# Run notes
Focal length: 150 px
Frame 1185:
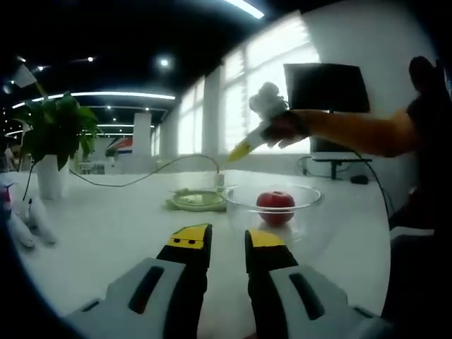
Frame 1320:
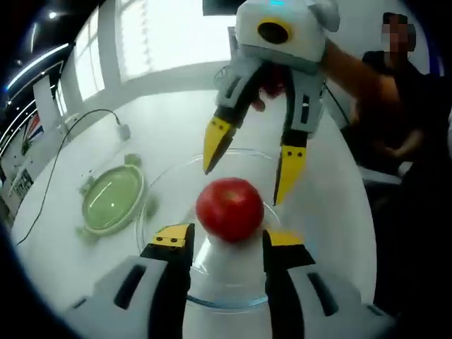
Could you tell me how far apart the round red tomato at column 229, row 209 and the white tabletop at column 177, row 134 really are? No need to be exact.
0.29 meters

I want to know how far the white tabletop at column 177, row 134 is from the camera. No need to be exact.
0.36 meters

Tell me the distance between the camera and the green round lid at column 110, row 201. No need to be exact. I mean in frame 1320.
0.19 meters

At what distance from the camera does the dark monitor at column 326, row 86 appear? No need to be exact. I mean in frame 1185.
0.76 meters

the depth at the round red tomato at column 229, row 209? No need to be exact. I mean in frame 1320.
0.12 meters

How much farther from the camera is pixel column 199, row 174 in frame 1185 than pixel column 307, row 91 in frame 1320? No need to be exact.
0.93 meters

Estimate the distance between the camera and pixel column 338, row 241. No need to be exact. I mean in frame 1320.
0.14 meters

